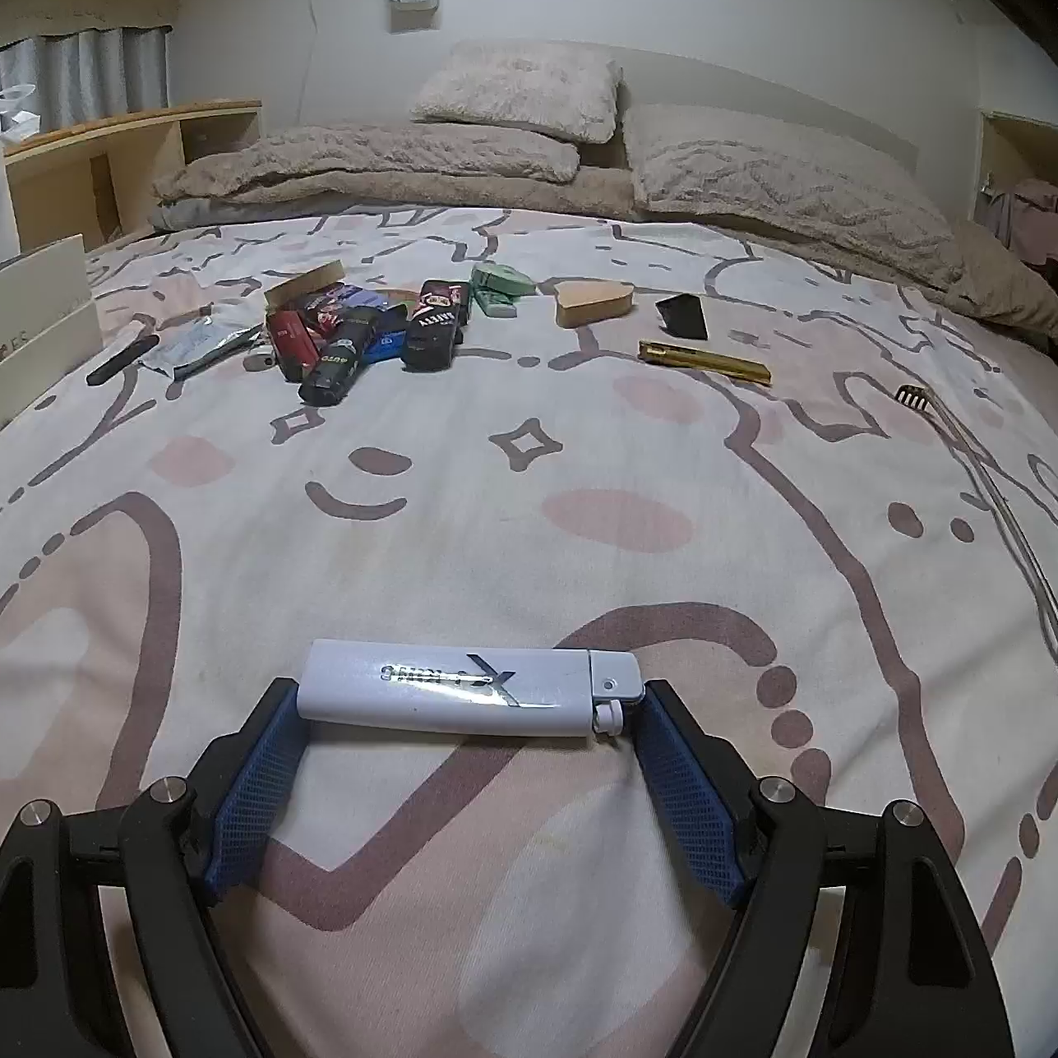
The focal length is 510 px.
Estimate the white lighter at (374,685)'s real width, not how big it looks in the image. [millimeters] 20
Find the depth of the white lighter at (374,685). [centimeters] 10.8
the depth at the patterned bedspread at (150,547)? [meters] 0.151
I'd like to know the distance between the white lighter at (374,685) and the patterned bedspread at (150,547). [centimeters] 10.4
